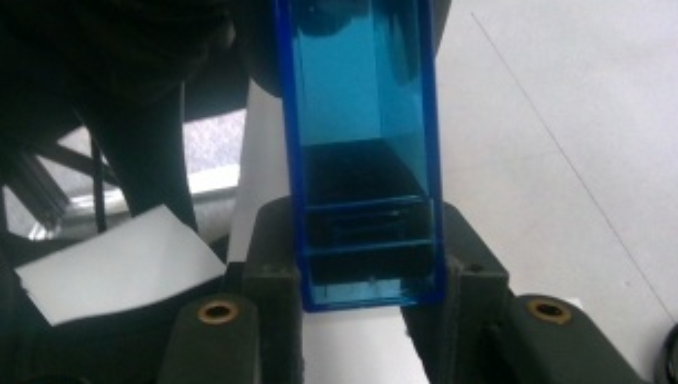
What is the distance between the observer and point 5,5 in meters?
0.284

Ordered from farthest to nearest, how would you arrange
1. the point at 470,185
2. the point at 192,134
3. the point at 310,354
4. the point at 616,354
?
1. the point at 192,134
2. the point at 470,185
3. the point at 310,354
4. the point at 616,354

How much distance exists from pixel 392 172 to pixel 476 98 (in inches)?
10.89

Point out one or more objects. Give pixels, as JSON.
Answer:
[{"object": "clear blue shell", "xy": [363, 132]}]

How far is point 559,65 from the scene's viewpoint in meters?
0.349

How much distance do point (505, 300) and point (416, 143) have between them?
0.094ft

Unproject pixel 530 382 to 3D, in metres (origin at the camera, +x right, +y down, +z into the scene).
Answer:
(0.025, 0.025, 0.063)

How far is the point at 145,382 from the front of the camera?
63mm

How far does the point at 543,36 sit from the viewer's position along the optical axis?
1.245ft

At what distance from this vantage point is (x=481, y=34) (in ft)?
1.313

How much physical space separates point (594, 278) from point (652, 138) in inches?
4.31

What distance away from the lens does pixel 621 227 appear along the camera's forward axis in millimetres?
241

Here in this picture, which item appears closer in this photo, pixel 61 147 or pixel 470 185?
pixel 470 185

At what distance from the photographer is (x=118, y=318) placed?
26.5 cm

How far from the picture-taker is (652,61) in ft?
1.095

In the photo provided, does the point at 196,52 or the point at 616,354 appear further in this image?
the point at 196,52

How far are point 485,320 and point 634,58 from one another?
33.3cm

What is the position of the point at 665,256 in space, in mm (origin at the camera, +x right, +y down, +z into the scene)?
(147, 29, 226)
